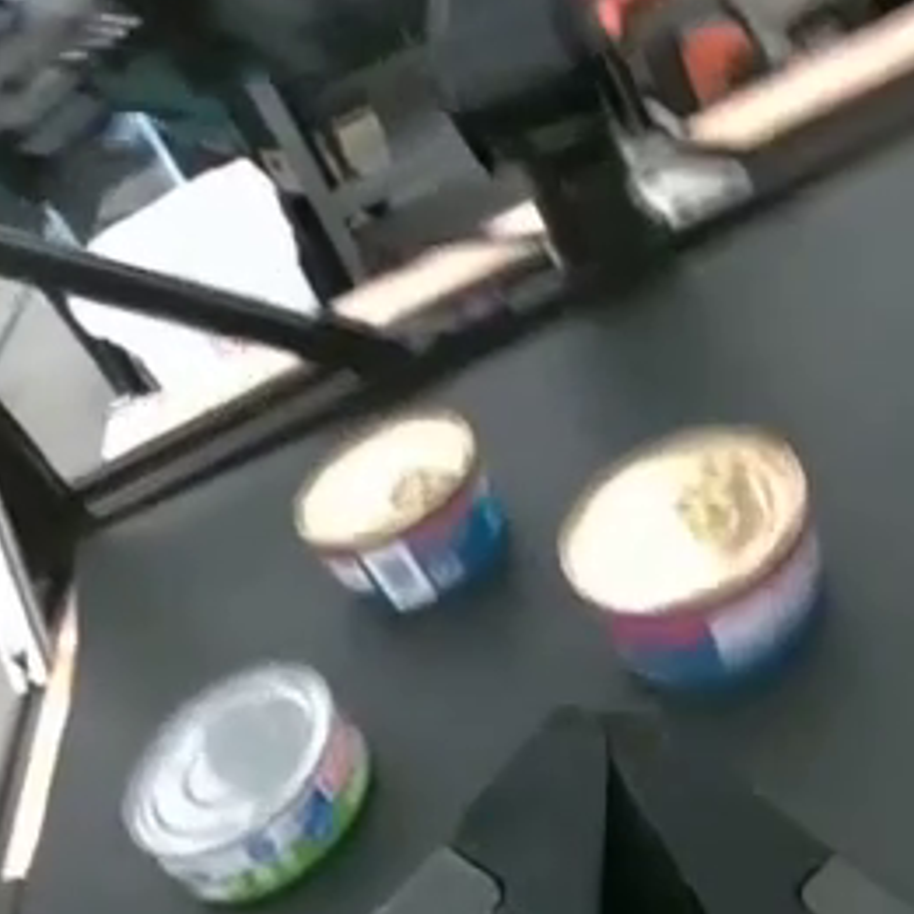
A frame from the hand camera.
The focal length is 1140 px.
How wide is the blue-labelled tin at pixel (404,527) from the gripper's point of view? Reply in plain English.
I'd estimate 7.9 centimeters.
